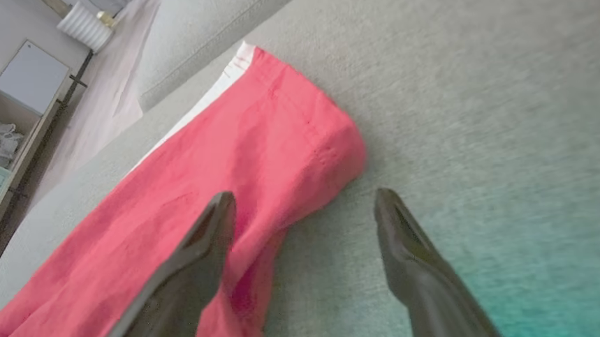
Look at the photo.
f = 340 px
Compare point <556, 59> with point <93, 237>: which one is closer to the camera?
Answer: Point <556, 59>.
For this image, determine the depth of point <102, 316>.
Answer: Approximately 14.6 centimetres.
Compute the depth of point <169, 125> in camera coordinates.
Answer: Approximately 30.8 centimetres.
